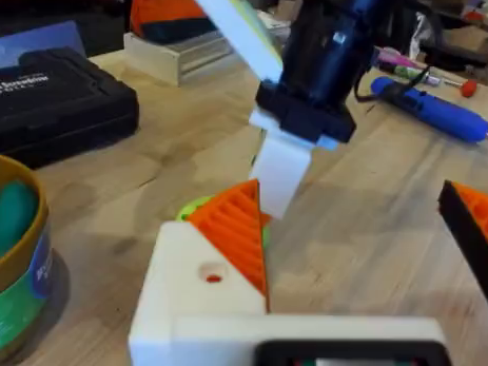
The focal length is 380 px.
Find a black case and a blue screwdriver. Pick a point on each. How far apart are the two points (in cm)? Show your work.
Black case: at (39, 111), depth ≈ 39.2 cm
Blue screwdriver: at (442, 114), depth ≈ 61.2 cm
Gap across the image ≈ 51.5 cm
Depth gap = 61.2 − 39.2 = 22.0 cm
Straight-line distance = √(gap across the image² + depth gap²) = √(51.5² + 22.0²) = 56.0 cm
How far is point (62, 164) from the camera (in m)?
0.43
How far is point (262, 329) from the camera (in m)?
0.08
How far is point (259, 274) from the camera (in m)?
0.11
